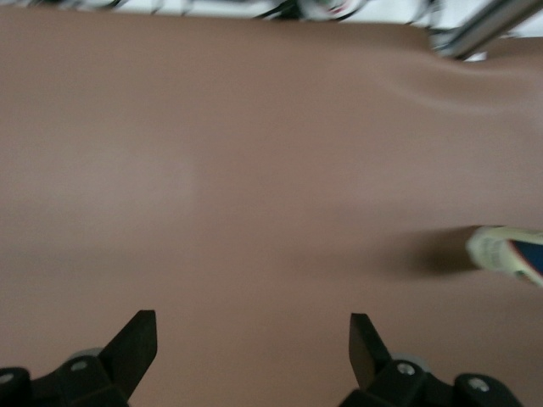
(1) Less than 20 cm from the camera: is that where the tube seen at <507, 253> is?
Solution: No.
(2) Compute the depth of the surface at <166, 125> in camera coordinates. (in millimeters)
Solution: 517 mm.
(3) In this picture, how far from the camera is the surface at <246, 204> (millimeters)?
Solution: 525 mm.
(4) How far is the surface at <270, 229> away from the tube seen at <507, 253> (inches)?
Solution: 13.1 in.
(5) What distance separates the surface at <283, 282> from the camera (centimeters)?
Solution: 53.1 cm.
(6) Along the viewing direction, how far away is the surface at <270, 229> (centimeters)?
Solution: 52.7 cm.
